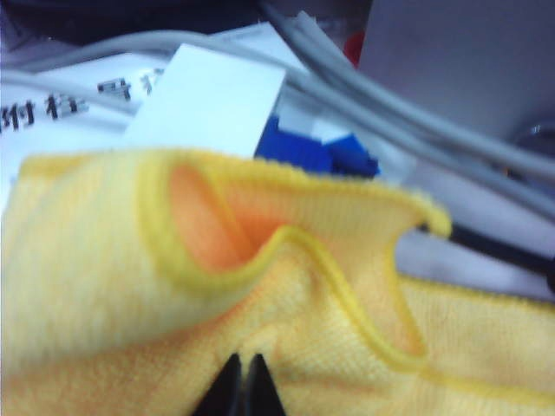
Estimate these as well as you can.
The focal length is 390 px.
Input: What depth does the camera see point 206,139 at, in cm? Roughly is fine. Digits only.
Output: 12
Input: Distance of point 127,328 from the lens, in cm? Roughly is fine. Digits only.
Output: 8
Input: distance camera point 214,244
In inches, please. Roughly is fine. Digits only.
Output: 4
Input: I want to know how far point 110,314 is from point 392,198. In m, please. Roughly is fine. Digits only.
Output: 0.07
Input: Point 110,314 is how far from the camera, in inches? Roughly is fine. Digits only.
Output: 3
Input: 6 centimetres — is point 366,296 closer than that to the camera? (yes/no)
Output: no
